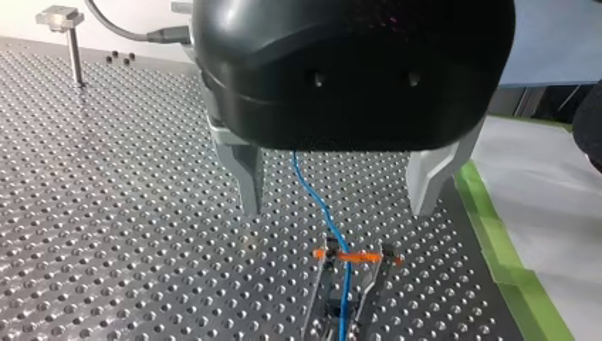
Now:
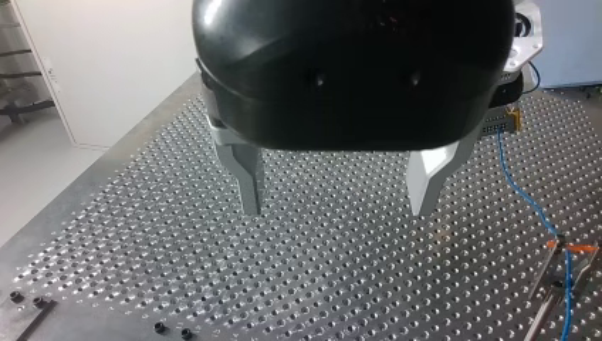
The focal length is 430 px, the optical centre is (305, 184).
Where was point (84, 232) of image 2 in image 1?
out of view
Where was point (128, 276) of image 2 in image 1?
out of view
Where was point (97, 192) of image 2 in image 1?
out of view
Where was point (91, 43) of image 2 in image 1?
out of view
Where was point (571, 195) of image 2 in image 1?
[369, 197]
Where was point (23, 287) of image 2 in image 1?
out of view
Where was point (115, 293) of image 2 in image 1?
out of view
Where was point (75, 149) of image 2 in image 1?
out of view
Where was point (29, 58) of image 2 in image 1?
out of view
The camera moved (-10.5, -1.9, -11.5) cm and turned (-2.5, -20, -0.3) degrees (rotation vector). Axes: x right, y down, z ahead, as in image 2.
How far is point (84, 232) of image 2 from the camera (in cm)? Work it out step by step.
Match in image 1: out of view, so can't triangulate
Depth by eye ≈ 55.1 cm
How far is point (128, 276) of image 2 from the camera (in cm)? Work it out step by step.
Match in image 1: out of view, so can't triangulate
Depth by eye ≈ 49.3 cm
